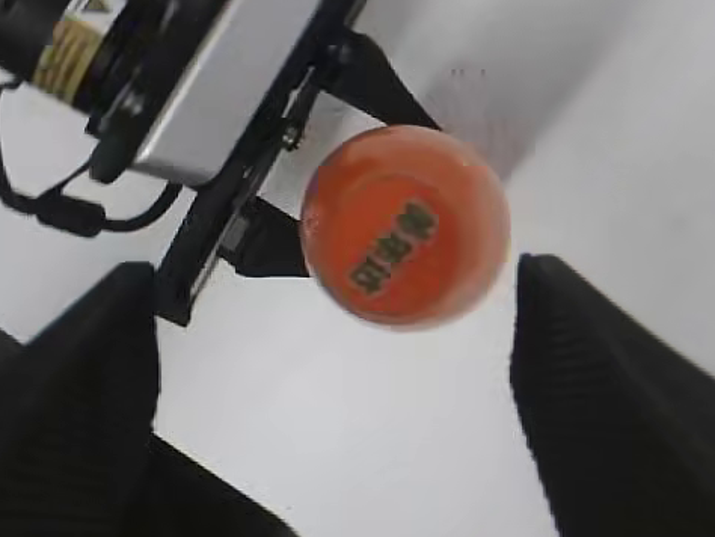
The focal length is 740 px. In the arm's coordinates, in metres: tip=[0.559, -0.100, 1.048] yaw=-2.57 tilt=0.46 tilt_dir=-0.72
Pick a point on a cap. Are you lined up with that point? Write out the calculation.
Cap: at (406, 224)
Going straight down, the gripper lands at: (359, 285)
Error right in the image ≈ 0.010 m
Error up in the image ≈ 0.014 m
Image right, in the arm's axes = (cos(yaw), sin(yaw)) = (cos(-2.57), sin(-2.57)) = (-0.841, -0.541)
Image up, in the arm's axes = (-sin(yaw), cos(yaw)) = (0.541, -0.841)
Move = error right · image right + error up · image up = 0.010 · (-0.841, -0.541) + 0.014 · (0.541, -0.841) = (-0.001, -0.017) m
Goal = tip + move = (0.559, -0.100) + (-0.001, -0.017) = (0.558, -0.117) m
Distance to move = √((-0.001)² + (-0.017)²) = 0.017 m
Lined up (within 0.02 m)? 0.017 < 0.02, so yes
